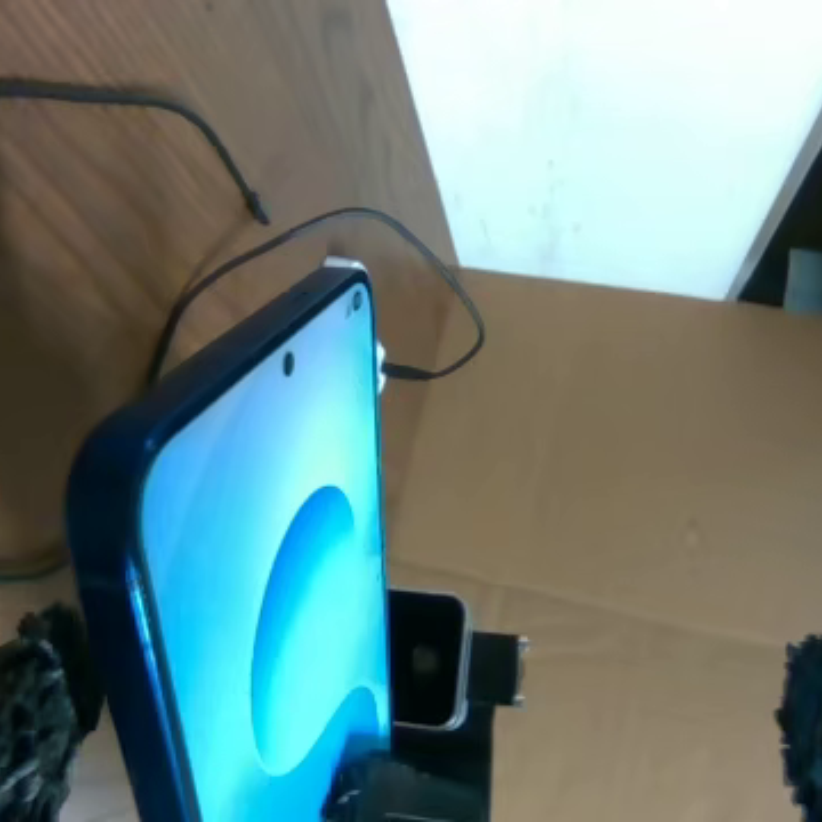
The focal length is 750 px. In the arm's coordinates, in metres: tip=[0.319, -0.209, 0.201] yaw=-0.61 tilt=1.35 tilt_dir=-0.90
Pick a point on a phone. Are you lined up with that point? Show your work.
Phone: pixel (224, 528)
Going straight down, the gripper lands at: (271, 636)
Error right in the picture: about 0.000 m
Error up in the picture: about 0.022 m
Picture right, in the arm's axes = (cos(yaw), sin(yaw)) = (cos(-0.61), sin(-0.61)) = (0.820, -0.573)
Picture up, in the arm's axes = (-sin(yaw), cos(yaw)) = (0.573, 0.820)
Move = error right * picture right + error up * picture up = 0.000 * (0.820, -0.573) + 0.022 * (0.573, 0.820) = (0.013, 0.018) m
New position = tip + move = (0.319, -0.209) + (0.013, 0.018) = (0.332, -0.191) m
Length of the move = sqrt(0.013^2 + 0.018^2) = 0.022 m
Lined up (within 0.02 m)? 0.022 >= 0.02, so no
